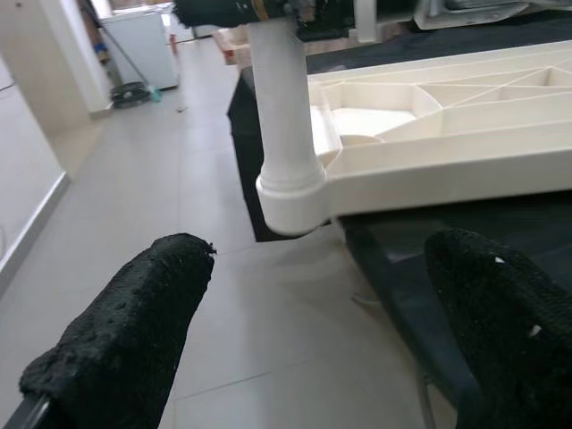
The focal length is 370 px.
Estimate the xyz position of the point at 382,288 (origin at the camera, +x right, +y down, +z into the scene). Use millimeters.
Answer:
(56, 45, 223)

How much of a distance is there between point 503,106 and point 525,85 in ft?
0.316

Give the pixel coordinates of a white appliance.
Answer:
(144,46)

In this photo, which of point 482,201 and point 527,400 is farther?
point 482,201

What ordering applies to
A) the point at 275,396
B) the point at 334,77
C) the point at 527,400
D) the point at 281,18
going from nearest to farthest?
the point at 527,400
the point at 281,18
the point at 334,77
the point at 275,396

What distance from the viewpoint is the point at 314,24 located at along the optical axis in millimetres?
223

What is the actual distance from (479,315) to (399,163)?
0.233m

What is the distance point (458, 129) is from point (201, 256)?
326mm

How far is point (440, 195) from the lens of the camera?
280 mm

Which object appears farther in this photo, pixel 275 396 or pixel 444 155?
pixel 275 396

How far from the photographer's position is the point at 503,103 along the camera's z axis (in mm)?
340

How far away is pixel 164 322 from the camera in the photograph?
0.241 ft

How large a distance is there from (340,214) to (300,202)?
0.124 ft

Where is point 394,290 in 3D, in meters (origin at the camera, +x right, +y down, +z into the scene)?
(0.062, 0.045, 0.219)

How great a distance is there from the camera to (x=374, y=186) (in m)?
0.275

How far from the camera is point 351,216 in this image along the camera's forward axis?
28.9 centimetres

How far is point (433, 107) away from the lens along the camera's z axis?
1.237ft

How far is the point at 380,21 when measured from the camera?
0.703 ft
